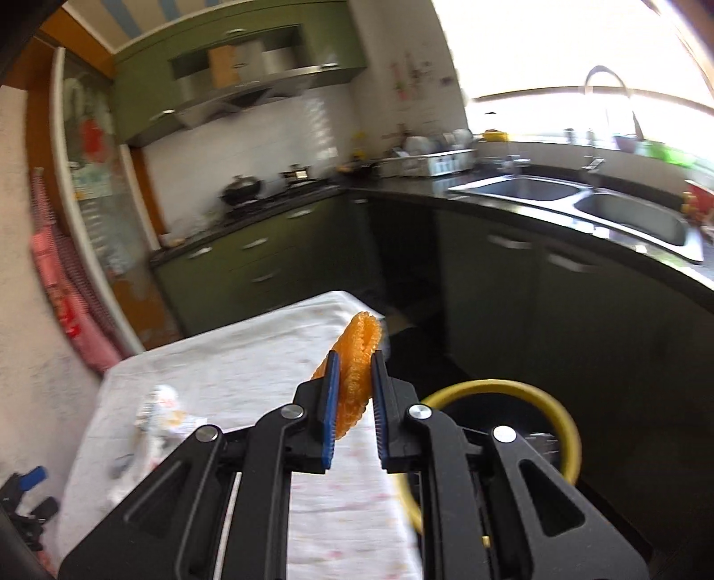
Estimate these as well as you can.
The photo places the spot at column 525, row 97 at a depth of 78.8cm.
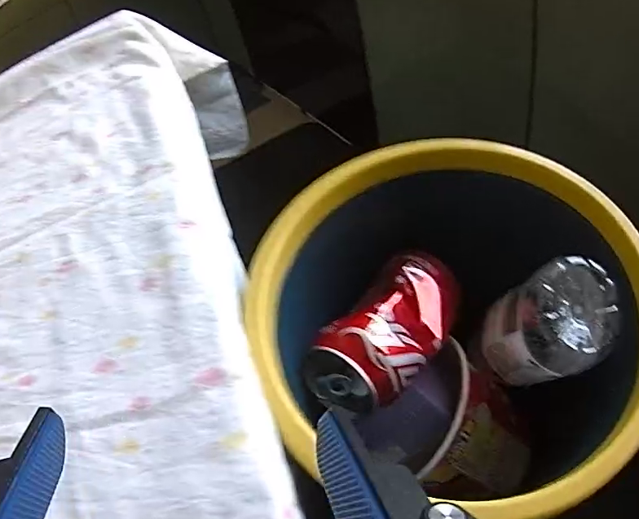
The photo places the spot at column 135, row 254 at a depth of 23.0cm.
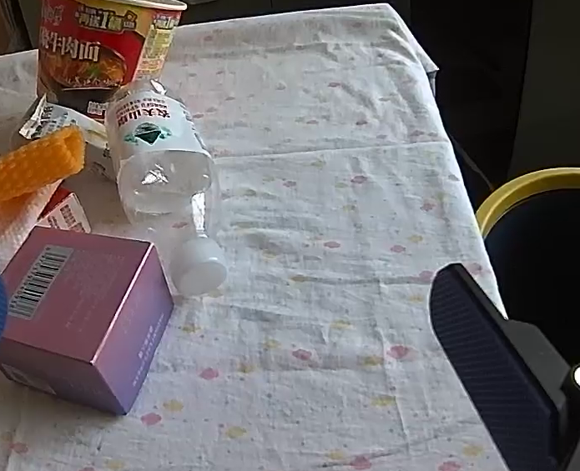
The photo places the spot at column 322, row 285 at a depth of 29.9cm.
